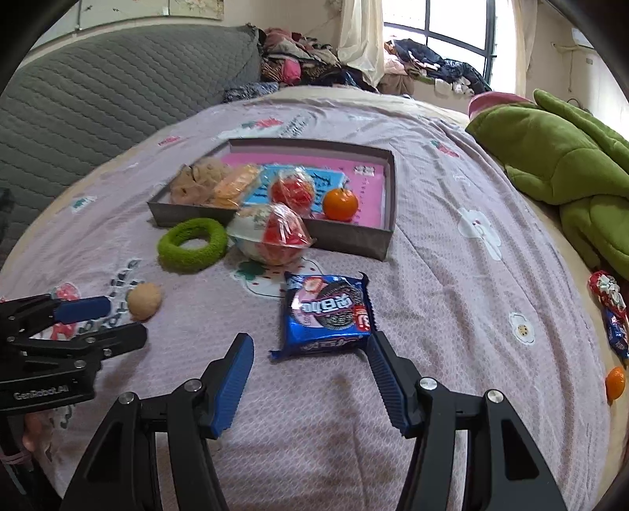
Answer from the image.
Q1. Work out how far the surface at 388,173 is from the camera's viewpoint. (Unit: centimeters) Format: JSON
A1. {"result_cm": 31.8}

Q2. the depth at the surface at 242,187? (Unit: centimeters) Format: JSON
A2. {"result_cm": 26.7}

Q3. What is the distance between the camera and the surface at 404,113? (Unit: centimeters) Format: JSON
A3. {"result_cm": 62.1}

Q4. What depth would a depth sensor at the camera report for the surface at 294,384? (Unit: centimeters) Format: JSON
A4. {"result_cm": 14.0}

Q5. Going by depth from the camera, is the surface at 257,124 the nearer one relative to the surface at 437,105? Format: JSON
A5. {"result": true}

